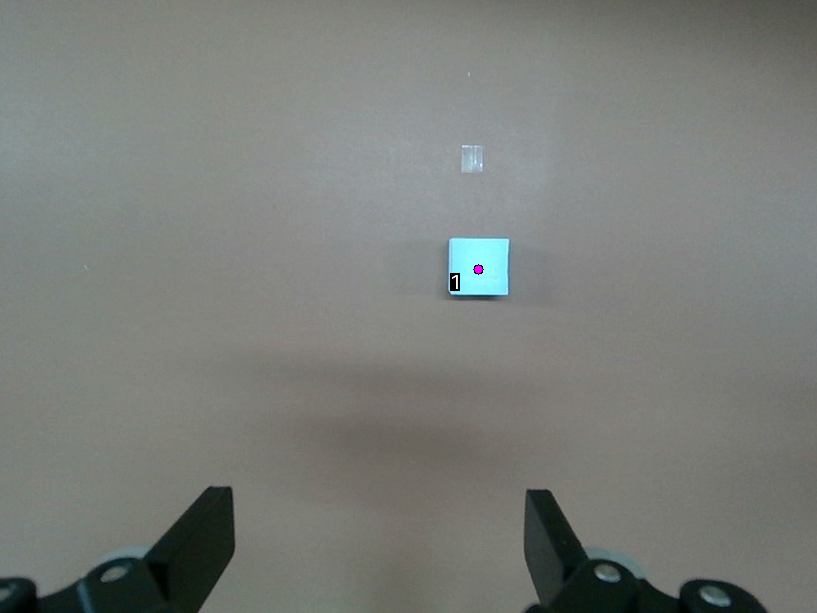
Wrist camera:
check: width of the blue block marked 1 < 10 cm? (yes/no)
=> yes
